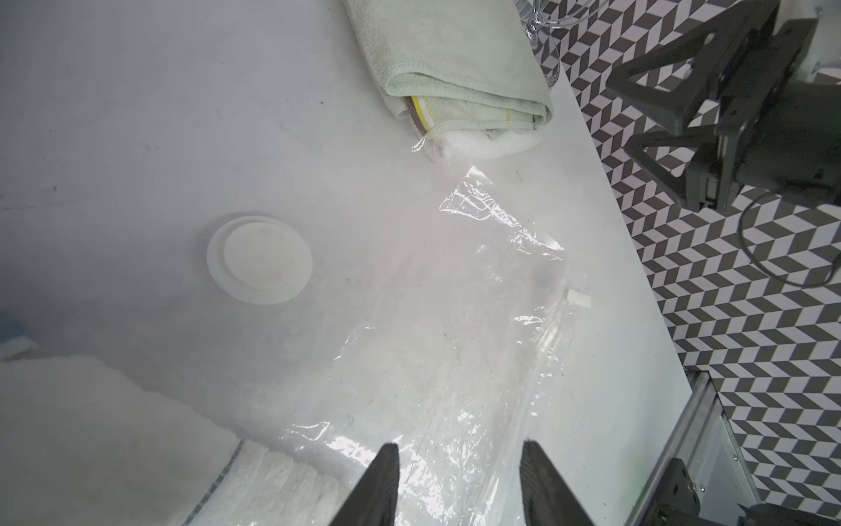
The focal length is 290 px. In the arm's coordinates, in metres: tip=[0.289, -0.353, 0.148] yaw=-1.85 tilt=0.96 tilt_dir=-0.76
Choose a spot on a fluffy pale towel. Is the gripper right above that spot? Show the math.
Fluffy pale towel: at (448, 53)
Where the gripper would land: (327, 410)
Gap right in the image ≈ 0.051 m
Gap up in the image ≈ 0.265 m
Image right, in the arm's axes = (cos(yaw), sin(yaw)) = (cos(-1.85), sin(-1.85)) = (-0.276, -0.961)
Image up, in the arm's axes = (-sin(yaw), cos(yaw)) = (0.961, -0.276)
Move = gap right × image right + gap up × image up = 0.051 × (-0.276, -0.961) + 0.265 × (0.961, -0.276) = (0.241, -0.122) m
Target = tip + move = (0.289, -0.353) + (0.241, -0.122) = (0.530, -0.475) m
Length of the move = √(0.241² + (-0.122)²) = 0.270 m
Lined up (within 0.02 m)? 0.270 ≥ 0.02, so no
